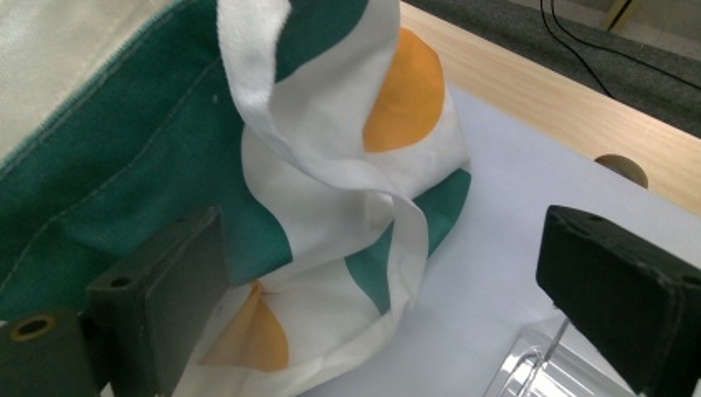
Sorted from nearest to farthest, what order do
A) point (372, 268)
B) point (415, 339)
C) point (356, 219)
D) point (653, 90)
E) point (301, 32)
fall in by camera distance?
point (301, 32) → point (356, 219) → point (372, 268) → point (415, 339) → point (653, 90)

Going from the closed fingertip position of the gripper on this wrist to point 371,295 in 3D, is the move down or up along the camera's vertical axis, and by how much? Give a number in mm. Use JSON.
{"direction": "down", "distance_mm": 61}

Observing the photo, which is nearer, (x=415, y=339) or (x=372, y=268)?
(x=372, y=268)

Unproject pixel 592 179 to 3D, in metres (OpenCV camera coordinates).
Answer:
(0.213, -0.017, 0.312)

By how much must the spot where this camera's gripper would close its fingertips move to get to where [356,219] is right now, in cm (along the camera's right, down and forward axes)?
(-0.5, 0.3, 8.4)

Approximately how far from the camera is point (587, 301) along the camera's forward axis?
0.264 ft

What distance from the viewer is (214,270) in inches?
3.42

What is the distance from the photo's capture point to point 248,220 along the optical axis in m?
0.169

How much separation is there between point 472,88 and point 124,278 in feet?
1.288

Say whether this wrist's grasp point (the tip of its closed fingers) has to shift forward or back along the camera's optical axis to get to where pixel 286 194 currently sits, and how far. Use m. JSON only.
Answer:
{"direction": "forward", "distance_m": 0.059}

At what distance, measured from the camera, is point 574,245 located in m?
0.083

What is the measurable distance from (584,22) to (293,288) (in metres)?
1.466

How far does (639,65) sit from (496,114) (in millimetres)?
1173

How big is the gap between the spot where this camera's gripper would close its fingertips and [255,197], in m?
0.077

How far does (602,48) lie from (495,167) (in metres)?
1.212

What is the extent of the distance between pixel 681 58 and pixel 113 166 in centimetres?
159.2

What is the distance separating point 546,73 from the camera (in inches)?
15.40

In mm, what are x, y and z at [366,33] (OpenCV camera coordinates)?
(8, -76, 164)

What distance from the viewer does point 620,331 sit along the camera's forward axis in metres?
0.072

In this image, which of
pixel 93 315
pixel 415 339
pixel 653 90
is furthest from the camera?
pixel 653 90

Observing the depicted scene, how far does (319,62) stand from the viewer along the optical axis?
0.512 feet

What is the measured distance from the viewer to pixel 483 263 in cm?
28.9

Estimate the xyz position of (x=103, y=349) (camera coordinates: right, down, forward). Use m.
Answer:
(-0.042, 0.026, 0.061)

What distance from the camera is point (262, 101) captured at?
0.094 m

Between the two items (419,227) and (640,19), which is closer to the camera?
(419,227)

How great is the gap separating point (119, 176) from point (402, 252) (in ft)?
0.501

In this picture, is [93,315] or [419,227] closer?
[93,315]
